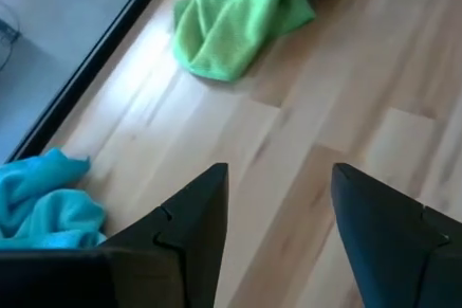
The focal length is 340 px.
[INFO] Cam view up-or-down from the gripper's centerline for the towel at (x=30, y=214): Down.
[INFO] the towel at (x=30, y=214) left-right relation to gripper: Left.
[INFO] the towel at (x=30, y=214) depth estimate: 33.7 centimeters.
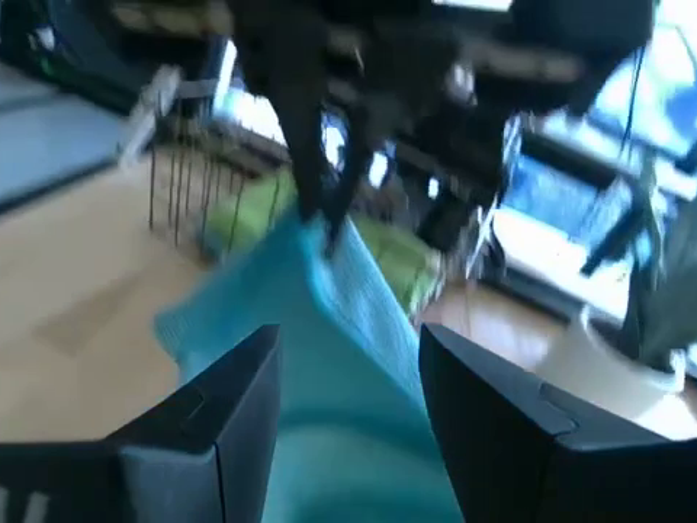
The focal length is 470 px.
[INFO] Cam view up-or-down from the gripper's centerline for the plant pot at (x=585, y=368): Down.
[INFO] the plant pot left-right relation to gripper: Right.
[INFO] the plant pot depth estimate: 42.4 centimeters.
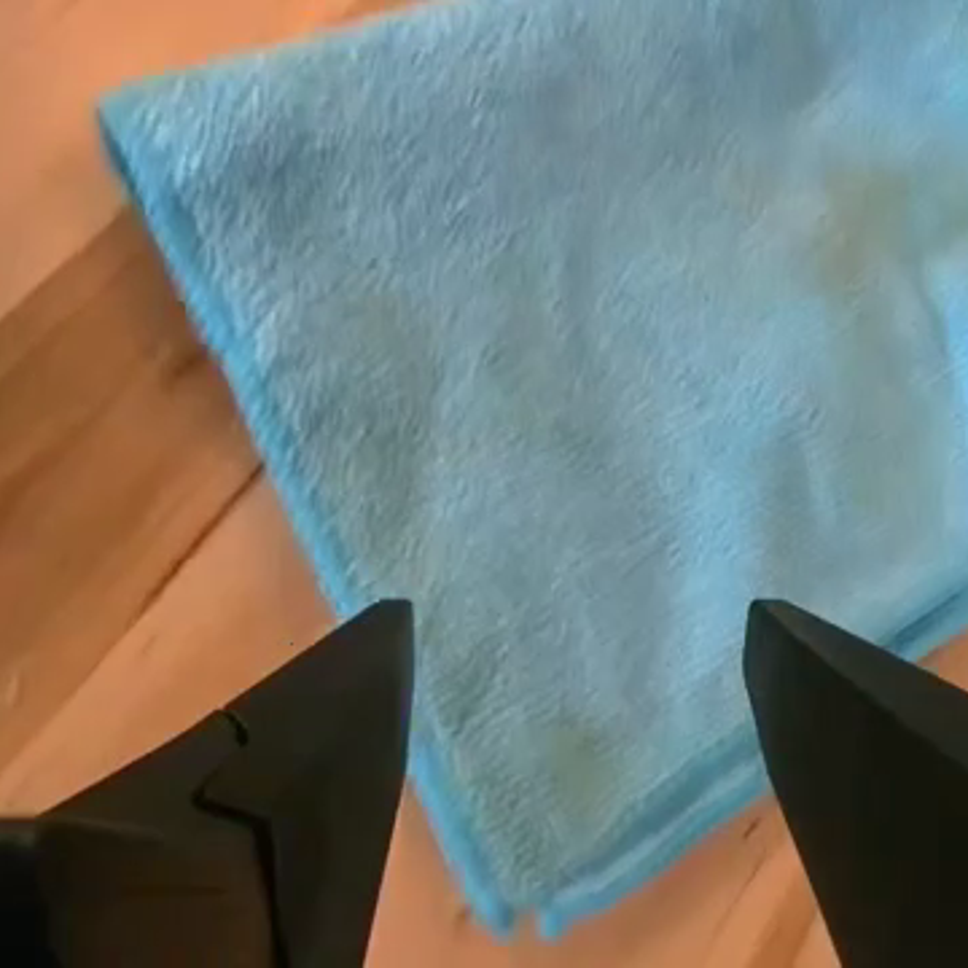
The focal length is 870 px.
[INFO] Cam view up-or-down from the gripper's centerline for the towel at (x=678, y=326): Up.
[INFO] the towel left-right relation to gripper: Right.
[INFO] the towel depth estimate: 17.6 centimeters.
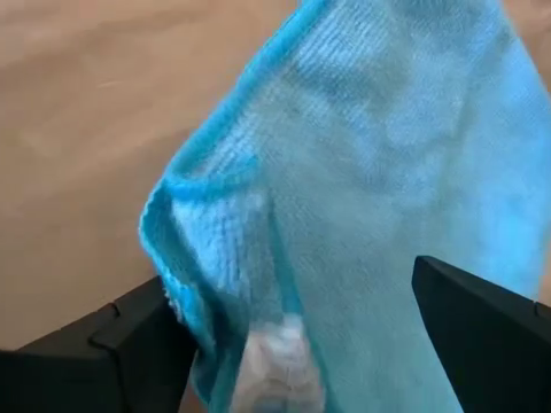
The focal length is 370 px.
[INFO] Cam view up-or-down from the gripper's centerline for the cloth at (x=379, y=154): Up.
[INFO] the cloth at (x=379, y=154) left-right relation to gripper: Right.
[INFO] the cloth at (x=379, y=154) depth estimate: 13.3 centimeters.
